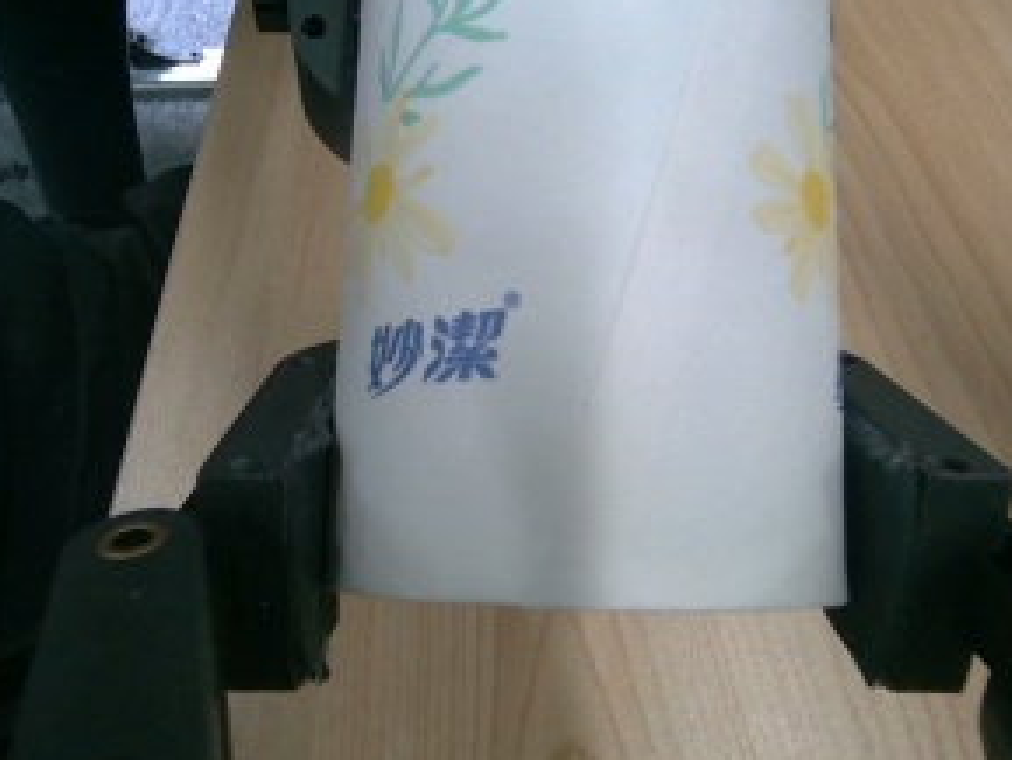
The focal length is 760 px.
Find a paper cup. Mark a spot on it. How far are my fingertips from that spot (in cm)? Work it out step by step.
Where the fingertips would meet: at (556, 393), depth ≈ 11.2 cm
Paper cup: at (593, 411), depth ≈ 6.6 cm
Forward = object depth − fingertip depth = 6.6 − 11.2 = -4.6 cm
Right of the fingertips ≈ 0.0 cm
Down from the fingertips ≈ -0.1 cm
Straight-line distance = √(forward² + right² + down²) = √((-4.6)² + 0.0² + (-0.1)²) = 4.6 cm
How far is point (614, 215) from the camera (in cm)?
6.7
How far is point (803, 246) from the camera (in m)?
0.073
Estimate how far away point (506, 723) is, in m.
0.148
